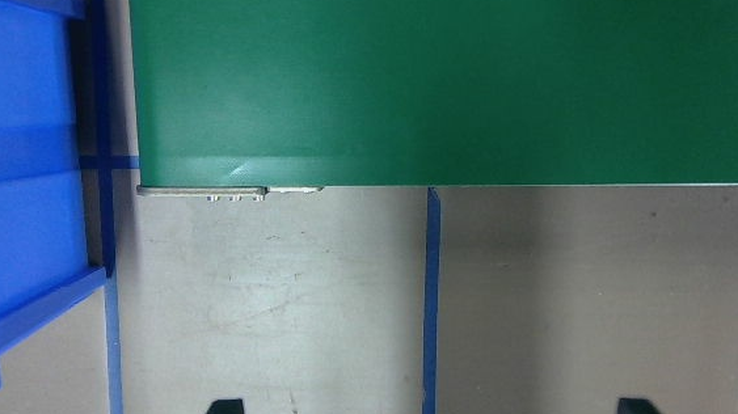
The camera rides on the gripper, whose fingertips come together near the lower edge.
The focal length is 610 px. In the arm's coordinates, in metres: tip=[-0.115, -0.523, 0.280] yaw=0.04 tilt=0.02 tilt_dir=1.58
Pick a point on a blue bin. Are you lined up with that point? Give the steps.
Blue bin: at (28, 271)
Spot straight below the gripper: (408, 234)
Gap right in the picture ≈ -0.233 m
Gap up in the picture ≈ -0.006 m
Picture right, in the arm's axes = (cos(yaw), sin(yaw)) = (cos(0.04), sin(0.04)) = (0.999, 0.040)
Picture up, in the arm's axes = (-sin(yaw), cos(yaw)) = (-0.040, 0.999)
Move = gap right × picture right + gap up × picture up = -0.233 × (0.999, 0.040) + (-0.006) × (-0.040, 0.999) = (-0.233, -0.015) m
Goal = tip + move = (-0.115, -0.523) + (-0.233, -0.015) = (-0.348, -0.538) m
Distance to move = √((-0.233)² + (-0.015)²) = 0.233 m
Lined up (within 0.02 m)? 0.233 ≥ 0.02, so no
